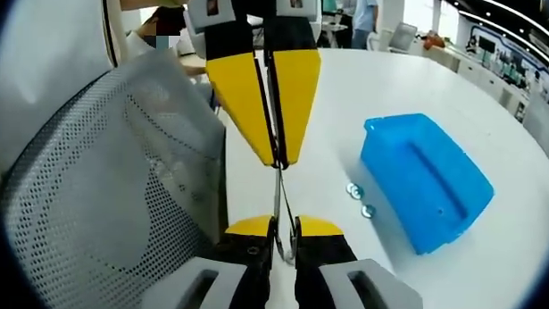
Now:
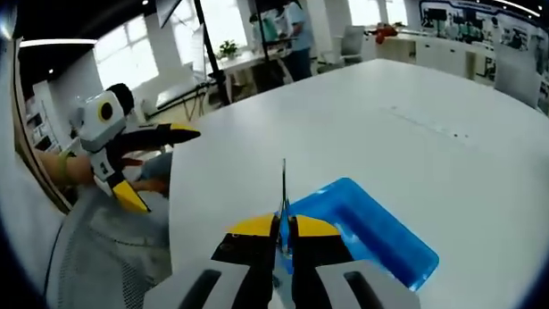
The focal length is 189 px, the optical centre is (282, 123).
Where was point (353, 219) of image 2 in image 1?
[420, 153]
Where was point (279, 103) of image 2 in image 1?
[341, 59]
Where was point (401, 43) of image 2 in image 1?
[446, 56]
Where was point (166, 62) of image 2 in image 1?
hidden
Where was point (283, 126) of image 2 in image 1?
[348, 76]
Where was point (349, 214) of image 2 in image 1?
[418, 149]
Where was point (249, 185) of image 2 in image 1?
[322, 108]
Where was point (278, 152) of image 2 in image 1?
[347, 92]
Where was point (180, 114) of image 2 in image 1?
hidden
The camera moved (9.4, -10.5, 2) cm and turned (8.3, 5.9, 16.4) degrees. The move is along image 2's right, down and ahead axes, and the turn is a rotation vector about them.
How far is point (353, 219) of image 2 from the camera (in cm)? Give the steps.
In image 1: (420, 153)
Lens distortion: too large to triangulate
Estimated depth ~ 21.6 cm
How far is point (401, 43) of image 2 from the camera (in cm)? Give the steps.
In image 1: (446, 56)
Lens distortion: too large to triangulate
Estimated depth ~ 218.8 cm
